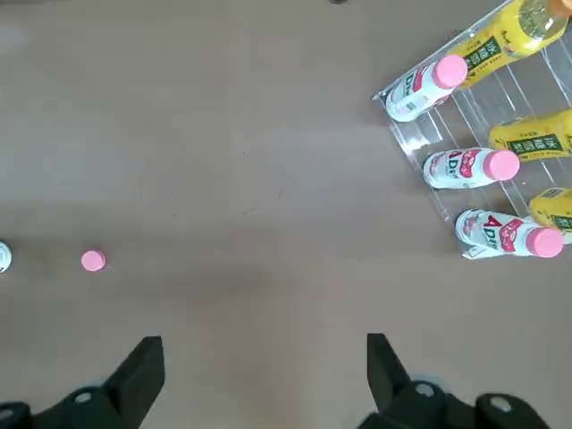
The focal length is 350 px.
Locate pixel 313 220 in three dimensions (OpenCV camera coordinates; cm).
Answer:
(4.9, 0.8, 65.4)

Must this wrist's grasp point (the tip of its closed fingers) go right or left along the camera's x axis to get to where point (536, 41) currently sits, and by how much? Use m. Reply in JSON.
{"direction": "right", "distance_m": 0.275}

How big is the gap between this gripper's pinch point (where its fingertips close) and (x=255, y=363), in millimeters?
578

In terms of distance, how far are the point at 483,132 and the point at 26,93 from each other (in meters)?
0.840

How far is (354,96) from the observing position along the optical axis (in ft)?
2.075

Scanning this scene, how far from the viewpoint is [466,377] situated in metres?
0.682

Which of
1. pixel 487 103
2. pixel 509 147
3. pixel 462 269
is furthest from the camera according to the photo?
pixel 462 269

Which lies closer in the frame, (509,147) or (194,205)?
(509,147)

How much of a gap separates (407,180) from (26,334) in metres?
0.795

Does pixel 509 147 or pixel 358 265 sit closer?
pixel 509 147

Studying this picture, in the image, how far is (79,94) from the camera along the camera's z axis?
631 millimetres

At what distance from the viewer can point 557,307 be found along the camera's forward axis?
669 mm

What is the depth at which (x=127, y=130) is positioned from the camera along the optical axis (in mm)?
637

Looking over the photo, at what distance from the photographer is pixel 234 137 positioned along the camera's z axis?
63.9 centimetres

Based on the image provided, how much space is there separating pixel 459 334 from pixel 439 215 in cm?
24.0

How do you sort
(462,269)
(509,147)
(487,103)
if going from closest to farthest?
(509,147) < (487,103) < (462,269)

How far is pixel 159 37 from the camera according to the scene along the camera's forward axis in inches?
24.50

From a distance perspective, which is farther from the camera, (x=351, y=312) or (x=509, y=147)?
(x=351, y=312)

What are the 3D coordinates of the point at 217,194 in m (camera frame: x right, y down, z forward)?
(-0.130, -0.041, 0.648)

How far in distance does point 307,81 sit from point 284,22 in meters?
0.112

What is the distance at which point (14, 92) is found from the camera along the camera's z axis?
0.631m

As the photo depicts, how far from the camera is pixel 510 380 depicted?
0.682 m

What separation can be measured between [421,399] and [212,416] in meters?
0.721

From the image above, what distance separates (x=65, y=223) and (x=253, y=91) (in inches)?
17.06

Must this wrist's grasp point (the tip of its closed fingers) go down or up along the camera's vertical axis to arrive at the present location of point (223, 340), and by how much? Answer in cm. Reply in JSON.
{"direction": "down", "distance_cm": 19.0}

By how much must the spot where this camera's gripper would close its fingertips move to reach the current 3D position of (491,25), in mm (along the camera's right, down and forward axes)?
(246, -276, 243)

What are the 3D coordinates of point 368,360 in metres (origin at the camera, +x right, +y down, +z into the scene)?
(0.032, 0.057, 0.136)
